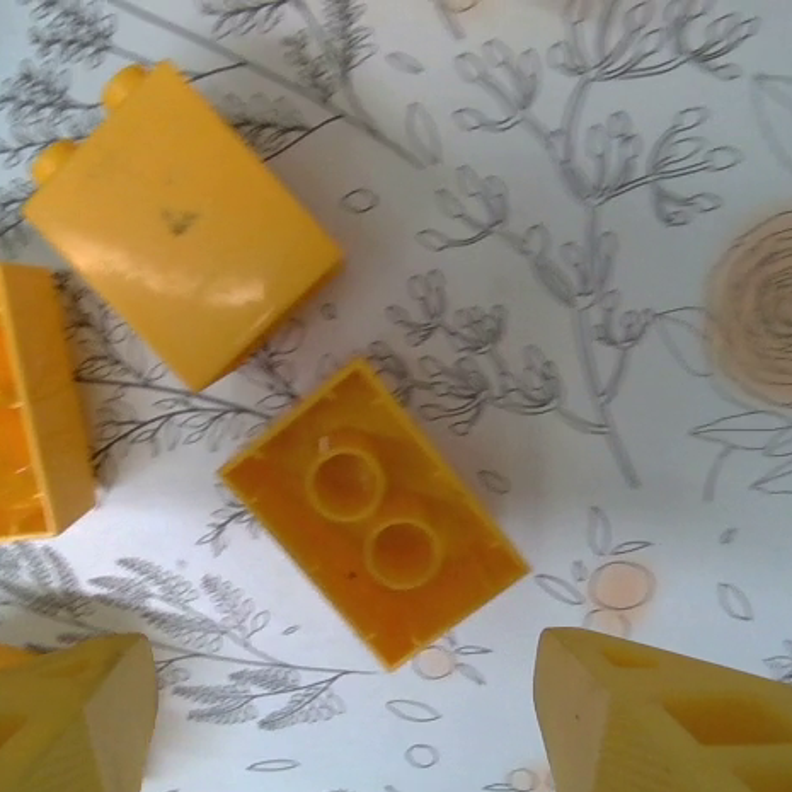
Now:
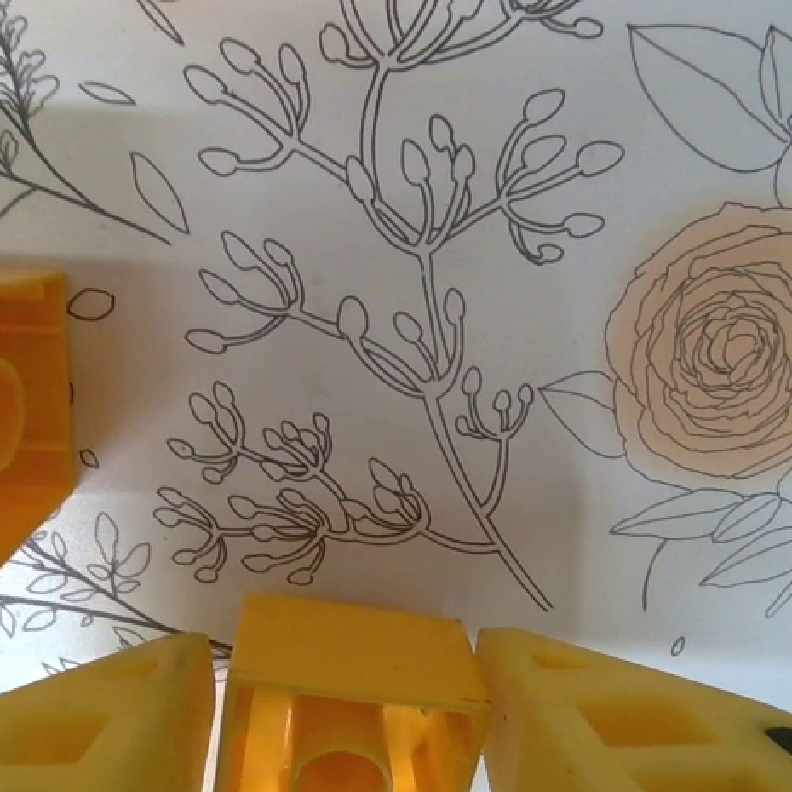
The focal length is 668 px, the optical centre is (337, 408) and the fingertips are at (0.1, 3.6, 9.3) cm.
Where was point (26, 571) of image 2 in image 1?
[260, 391]
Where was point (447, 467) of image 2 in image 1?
[580, 361]
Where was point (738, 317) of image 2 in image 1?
out of view
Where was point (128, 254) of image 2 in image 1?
[393, 171]
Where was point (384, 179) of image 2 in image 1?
[575, 149]
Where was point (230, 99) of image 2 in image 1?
[484, 79]
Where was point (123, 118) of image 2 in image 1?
[410, 80]
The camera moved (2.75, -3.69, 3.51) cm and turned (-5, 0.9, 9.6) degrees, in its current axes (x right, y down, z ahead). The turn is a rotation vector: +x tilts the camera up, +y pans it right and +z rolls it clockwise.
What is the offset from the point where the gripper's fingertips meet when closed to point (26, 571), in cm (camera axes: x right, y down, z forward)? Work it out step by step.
In image 1: (260, 391)
Lens distortion: small
With the camera's turn undone = (260, 391) rotated by (5, -0.9, -9.6) degrees = (242, 347)
Parallax in y = 347 - 571 = -224 px
Pixels from centre = 347 - 408 = -61 px
Depth = (focal length × move down - pixels from centre × move ahead) / parallax = (668 × (-3.69) - (-61) × 3.51) / (-224) = (-2464.92 - (-214.11)) / (-224) = -2250.81 / (-224) = 10.0 cm
Right of the camera = (x - centre x) × depth / focal length = (26 - 337) × 10.0 / 668 = -4.7 cm
Down from the camera = (y - centre y) × depth / focal length = (571 - 408) × 10.0 / 668 = 2.4 cm
Offset = (right, down, depth) - fingertips = (-4.7, 2.4, 10.0) - (0.1, 3.6, 9.3) = (-4.8, -1.2, 0.7) cm
Between the fingers? maybe
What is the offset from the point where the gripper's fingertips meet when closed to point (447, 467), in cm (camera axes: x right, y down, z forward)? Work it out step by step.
In image 1: (580, 361)
Lens distortion: small
With the camera's turn undone = (580, 361) rotated by (5, -0.9, -9.6) degrees = (555, 263)
Parallax in y = 263 - 467 = -204 px
Pixels from centre = 263 - 408 = -145 px
Depth = (focal length × move down - pixels from centre × move ahead) / parallax = (668 × (-3.69) - (-145) × 3.51) / (-204) = (-2464.92 - (-508.95)) / (-204) = -1955.97 / (-204) = 9.6 cm
Right of the camera = (x - centre x) × depth / focal length = (447 - 337) × 9.6 / 668 = 1.6 cm
Down from the camera = (y - centre y) × depth / focal length = (467 - 408) × 9.6 / 668 = 0.8 cm
Offset = (right, down, depth) - fingertips = (1.6, 0.8, 9.6) - (0.1, 3.6, 9.3) = (1.5, -2.8, 0.3) cm
Between the fingers? no
